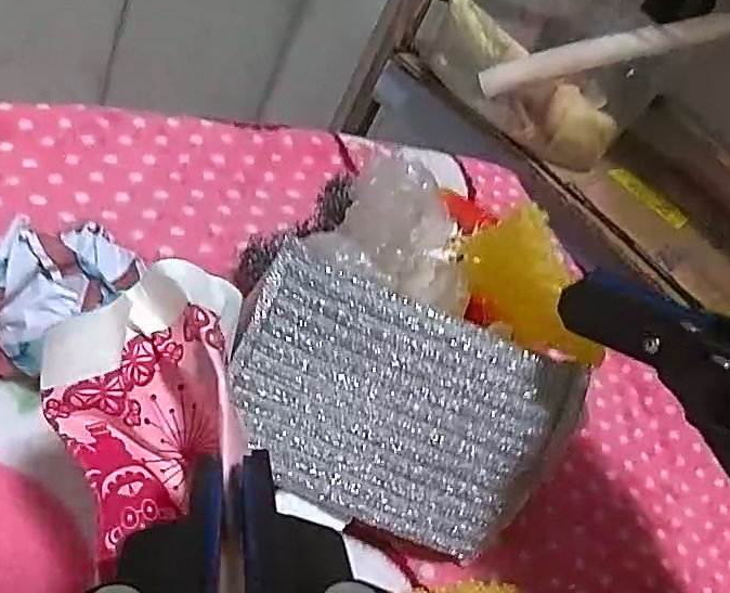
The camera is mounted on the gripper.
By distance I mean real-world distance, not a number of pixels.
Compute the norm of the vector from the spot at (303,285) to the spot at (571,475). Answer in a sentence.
Going straight from the spot at (303,285) to the spot at (571,475) covers 0.177m.

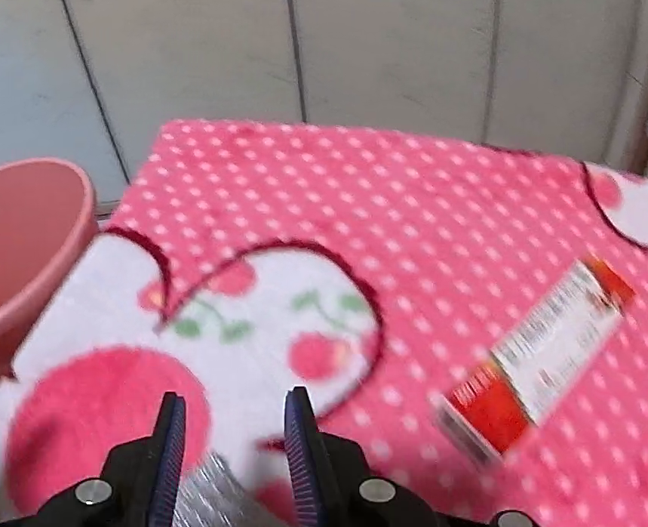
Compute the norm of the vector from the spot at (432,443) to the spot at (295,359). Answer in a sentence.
Going straight from the spot at (432,443) to the spot at (295,359) covers 0.080m.

